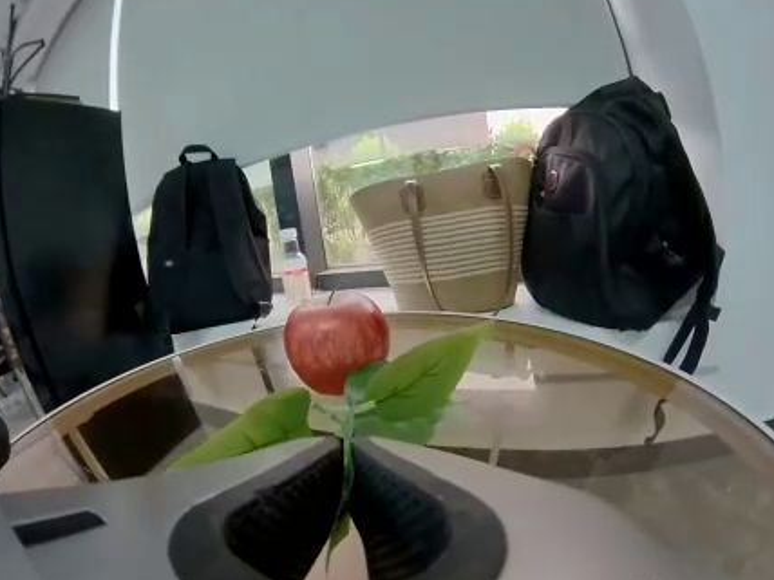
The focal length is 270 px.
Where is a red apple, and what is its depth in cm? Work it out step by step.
Location: (337, 340)
Edge pixels: (296, 371), (375, 305)
Size in the image = √((375 - 296)² + (371 - 305)²) = 103 px
Actual size ≈ 7.7 cm
Depth = focal length × actual size / size in the image = 270 × 7.7 / 103 = 20.2 cm
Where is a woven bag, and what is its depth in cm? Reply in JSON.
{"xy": [440, 243], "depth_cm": 47.4}
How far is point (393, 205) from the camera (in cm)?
49.8
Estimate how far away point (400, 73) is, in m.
0.539
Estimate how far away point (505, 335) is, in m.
0.283
